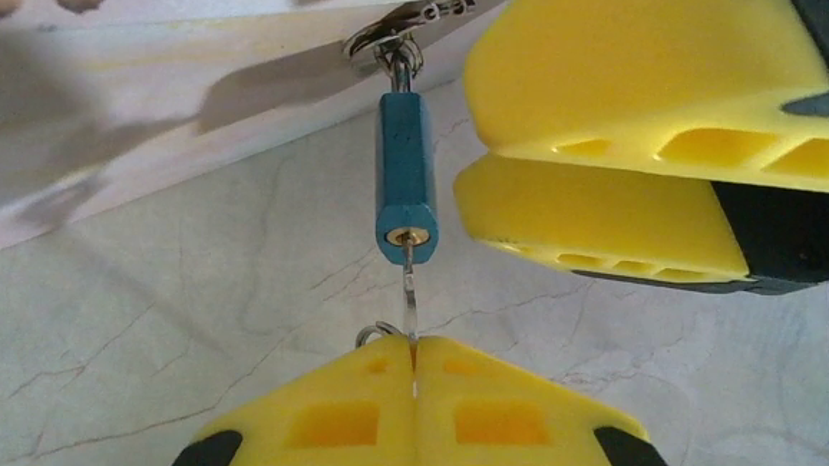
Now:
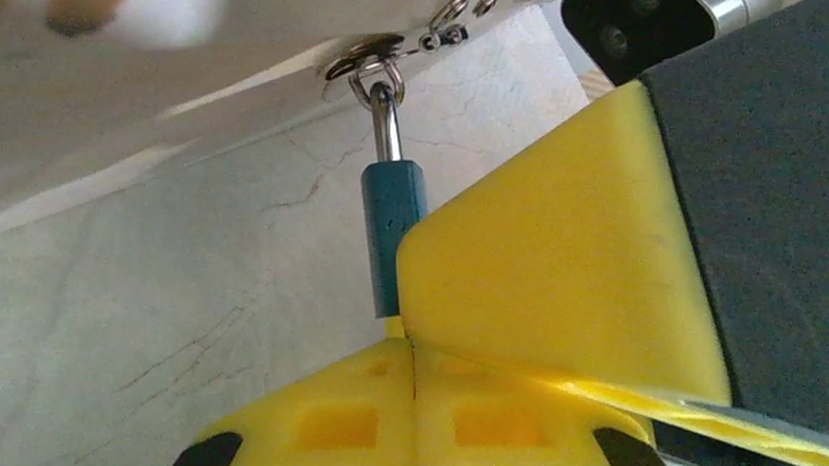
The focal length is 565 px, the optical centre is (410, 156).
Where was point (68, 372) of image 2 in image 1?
[276, 275]
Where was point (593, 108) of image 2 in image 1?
moved
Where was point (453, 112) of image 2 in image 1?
hidden
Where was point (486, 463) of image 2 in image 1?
on the gripper
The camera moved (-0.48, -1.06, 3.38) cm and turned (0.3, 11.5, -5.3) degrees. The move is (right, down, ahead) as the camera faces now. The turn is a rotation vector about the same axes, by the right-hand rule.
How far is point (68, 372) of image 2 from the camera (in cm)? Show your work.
In image 1: (276, 275)
Lens distortion: small
Without the rotation = (276, 275) rotated by (-0.3, -11.5, 5.3) degrees = (137, 268)
Disparity in y = 268 − 372 = -104 px
Pixels from centre = 268 − 156 = 112 px
Depth = (focal length × move down − pixels from centre × move ahead) / disparity = (565 × (-1.06) − 112 × 3.38) / (-104) = (-598.9 − 378.56) / (-104) = -977.46 / (-104) = 9.4 cm
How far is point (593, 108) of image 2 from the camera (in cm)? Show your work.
In image 1: it moved, so can't triangulate
Depth by eye ≈ 6.4 cm
